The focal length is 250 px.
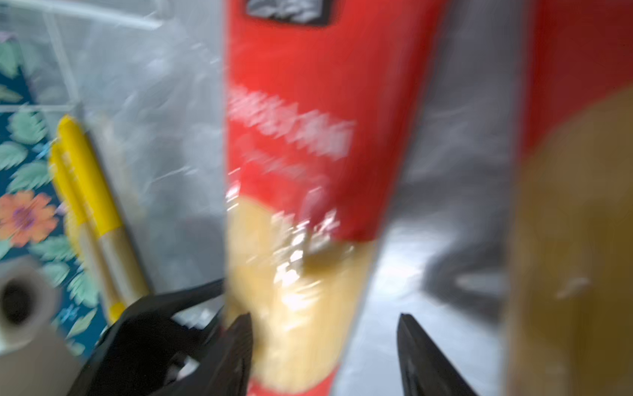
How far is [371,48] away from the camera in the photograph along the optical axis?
0.069m

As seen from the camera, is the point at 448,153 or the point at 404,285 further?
the point at 404,285

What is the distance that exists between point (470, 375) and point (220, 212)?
17.0 centimetres

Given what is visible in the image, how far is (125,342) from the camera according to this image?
0.549ft

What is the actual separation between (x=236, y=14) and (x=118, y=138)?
274 millimetres

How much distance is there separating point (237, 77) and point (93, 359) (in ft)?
0.579

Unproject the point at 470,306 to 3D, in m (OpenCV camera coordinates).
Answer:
(0.059, 0.039, 0.097)

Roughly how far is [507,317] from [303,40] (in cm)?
11.3

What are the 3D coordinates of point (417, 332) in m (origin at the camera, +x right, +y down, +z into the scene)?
(0.030, 0.037, 0.076)

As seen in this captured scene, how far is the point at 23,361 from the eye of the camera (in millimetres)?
128

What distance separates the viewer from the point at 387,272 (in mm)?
116

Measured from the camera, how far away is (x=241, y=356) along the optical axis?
9.6 cm

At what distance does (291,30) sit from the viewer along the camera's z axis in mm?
77

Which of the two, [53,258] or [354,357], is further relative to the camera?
[53,258]

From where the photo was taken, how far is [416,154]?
93mm

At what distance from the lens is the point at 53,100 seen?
42.7 cm

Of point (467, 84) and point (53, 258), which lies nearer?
point (467, 84)

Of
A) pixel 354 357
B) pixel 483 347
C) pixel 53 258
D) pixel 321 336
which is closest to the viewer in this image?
pixel 483 347

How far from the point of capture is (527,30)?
0.065 m

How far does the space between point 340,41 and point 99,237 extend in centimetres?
41.8

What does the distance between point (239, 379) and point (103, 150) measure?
0.361 meters

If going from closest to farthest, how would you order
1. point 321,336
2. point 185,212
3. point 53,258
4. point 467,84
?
point 467,84 < point 321,336 < point 185,212 < point 53,258

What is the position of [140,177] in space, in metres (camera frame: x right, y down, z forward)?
(-0.186, -0.022, 0.271)
